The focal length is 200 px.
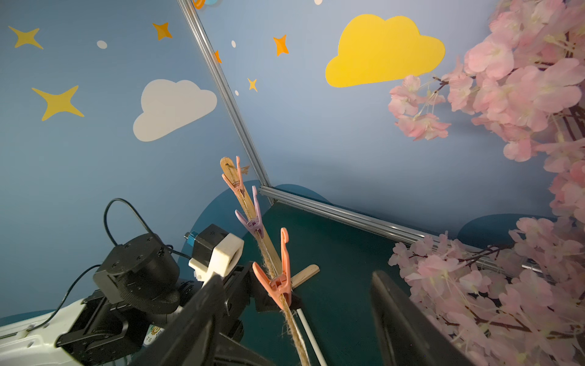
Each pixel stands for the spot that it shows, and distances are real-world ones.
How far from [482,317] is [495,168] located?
337mm

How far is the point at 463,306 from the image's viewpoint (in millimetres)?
212

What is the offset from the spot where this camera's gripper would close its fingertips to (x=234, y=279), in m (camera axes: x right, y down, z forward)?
(-0.075, 0.078, 0.166)

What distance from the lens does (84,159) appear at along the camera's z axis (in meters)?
0.561

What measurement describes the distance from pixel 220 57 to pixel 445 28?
2.248 feet

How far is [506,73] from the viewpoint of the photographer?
206 mm

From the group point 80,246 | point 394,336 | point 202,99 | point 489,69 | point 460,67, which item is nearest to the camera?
point 394,336

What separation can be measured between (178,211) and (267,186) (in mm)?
406

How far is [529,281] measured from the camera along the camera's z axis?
0.220m

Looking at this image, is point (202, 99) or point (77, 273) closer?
point (77, 273)

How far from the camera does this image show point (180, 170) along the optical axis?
2.439 feet

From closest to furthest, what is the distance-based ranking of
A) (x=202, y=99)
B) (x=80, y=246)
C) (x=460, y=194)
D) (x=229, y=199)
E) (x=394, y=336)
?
(x=394, y=336) < (x=460, y=194) < (x=80, y=246) < (x=202, y=99) < (x=229, y=199)

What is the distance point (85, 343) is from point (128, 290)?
8.5cm

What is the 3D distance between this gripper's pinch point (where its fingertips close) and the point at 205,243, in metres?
0.178

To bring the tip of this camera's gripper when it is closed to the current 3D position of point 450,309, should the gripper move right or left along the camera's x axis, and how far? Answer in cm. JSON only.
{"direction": "right", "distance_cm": 16.9}

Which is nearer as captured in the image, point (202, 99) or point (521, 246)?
point (521, 246)

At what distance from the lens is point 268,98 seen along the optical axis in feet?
2.355

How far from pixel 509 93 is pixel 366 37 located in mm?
323

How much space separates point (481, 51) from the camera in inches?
8.62

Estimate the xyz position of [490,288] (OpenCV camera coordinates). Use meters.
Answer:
(0.226, 0.125, 0.234)

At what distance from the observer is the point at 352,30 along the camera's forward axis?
1.519ft

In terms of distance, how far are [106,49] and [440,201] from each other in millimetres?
989

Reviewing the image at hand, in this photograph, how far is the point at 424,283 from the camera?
0.244 meters

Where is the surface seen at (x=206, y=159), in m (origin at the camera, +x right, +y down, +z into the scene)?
(-0.341, -0.045, 0.808)

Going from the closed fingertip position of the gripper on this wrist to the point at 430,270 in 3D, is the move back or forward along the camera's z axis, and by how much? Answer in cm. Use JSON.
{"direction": "forward", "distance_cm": 13.2}

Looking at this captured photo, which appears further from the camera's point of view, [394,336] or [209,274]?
[209,274]

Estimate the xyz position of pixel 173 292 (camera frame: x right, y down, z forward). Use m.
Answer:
(-0.153, 0.144, 0.262)
